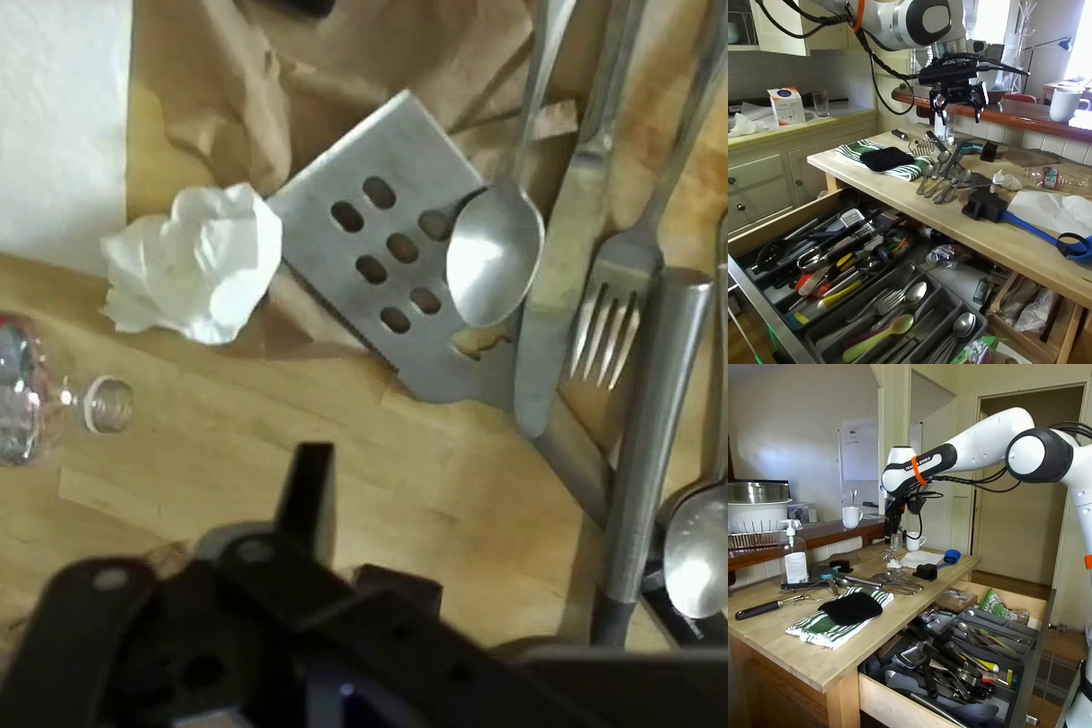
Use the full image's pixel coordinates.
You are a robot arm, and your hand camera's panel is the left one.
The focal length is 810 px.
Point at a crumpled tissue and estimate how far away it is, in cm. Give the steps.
Pixel: (198, 265)
Opposite edges: (192, 186), (192, 341)
Apparent size = 341 - 186 = 155 px
Actual size: about 6.6 cm
Distance = focal length * actual size / apparent size = 810 * 6.6 / 155 = 34.5 cm
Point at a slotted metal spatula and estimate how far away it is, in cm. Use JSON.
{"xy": [396, 279], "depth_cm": 34.4}
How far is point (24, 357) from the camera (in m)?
0.378
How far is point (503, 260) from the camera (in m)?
0.325
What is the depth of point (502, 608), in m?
0.434
